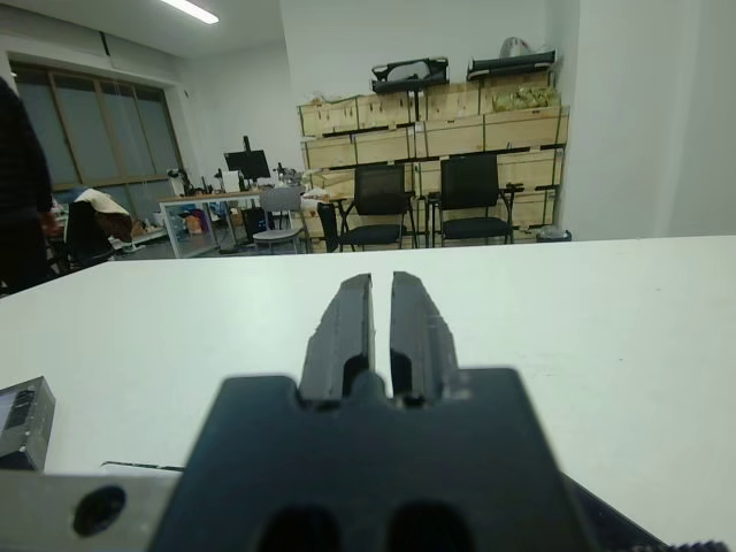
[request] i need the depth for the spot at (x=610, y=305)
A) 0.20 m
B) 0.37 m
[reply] B
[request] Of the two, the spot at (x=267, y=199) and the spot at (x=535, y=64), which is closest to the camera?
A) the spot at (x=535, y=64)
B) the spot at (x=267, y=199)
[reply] A
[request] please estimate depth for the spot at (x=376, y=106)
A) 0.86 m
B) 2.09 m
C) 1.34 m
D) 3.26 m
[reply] D
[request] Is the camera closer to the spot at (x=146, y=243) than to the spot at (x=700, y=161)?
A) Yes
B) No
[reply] B
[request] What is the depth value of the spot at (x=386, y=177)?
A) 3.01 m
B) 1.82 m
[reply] A
